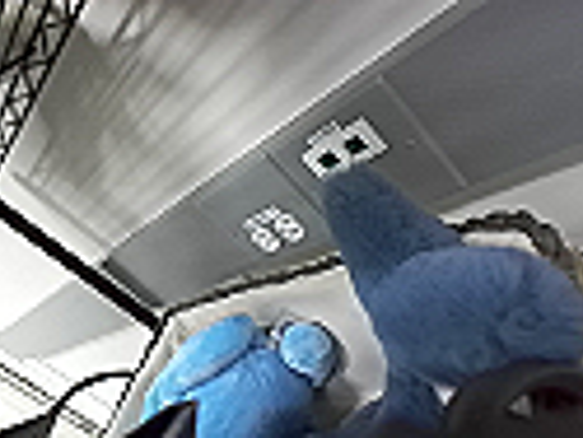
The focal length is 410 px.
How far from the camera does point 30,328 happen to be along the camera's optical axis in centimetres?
105.9

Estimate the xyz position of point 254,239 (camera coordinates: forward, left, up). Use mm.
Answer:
(448, 42, -23)

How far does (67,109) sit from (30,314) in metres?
0.738

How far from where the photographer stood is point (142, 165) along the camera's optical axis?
0.507m

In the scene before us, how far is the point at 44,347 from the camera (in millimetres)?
1132

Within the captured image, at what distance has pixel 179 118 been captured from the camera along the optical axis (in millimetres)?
430

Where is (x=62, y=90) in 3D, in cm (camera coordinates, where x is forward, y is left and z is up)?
(46.0, 26.8, 15.1)

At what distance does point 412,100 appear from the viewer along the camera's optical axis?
0.302 meters

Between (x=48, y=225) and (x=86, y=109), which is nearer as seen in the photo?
(x=86, y=109)

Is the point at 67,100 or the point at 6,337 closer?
the point at 67,100

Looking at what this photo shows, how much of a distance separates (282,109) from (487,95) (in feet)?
0.545

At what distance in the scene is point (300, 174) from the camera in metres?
0.371

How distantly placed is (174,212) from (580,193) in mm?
406

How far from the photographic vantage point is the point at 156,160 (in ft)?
1.608

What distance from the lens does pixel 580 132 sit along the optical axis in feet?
0.945

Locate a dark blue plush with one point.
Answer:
(445,295)

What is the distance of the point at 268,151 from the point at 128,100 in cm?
19.1
